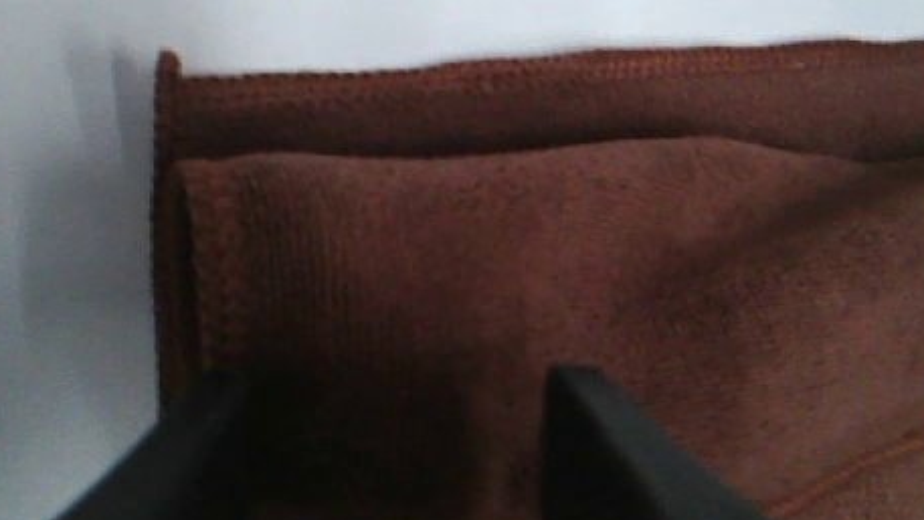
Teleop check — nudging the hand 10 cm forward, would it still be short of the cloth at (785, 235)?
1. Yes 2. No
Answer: 2. No
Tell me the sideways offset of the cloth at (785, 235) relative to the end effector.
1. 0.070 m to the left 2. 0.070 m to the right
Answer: 2. 0.070 m to the right
